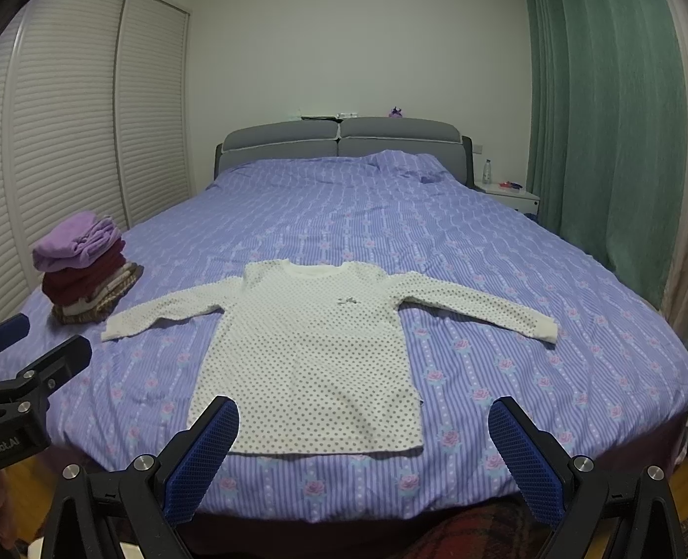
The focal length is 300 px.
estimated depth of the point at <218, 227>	0.88 metres
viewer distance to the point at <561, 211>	1.64 metres
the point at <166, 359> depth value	0.39 metres
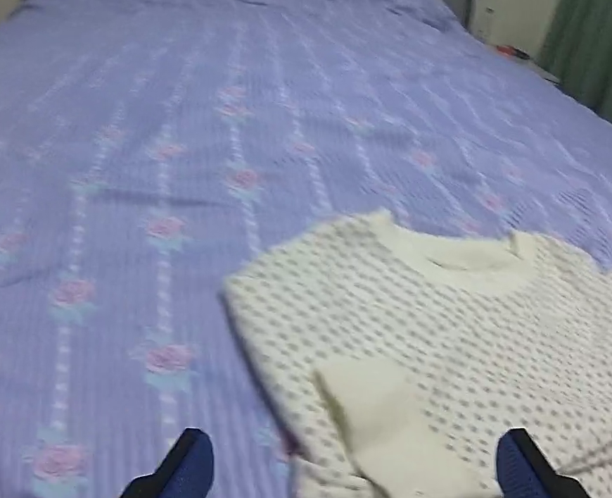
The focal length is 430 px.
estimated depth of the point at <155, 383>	0.17 metres
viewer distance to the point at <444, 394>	0.18 metres
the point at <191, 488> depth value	0.09 metres
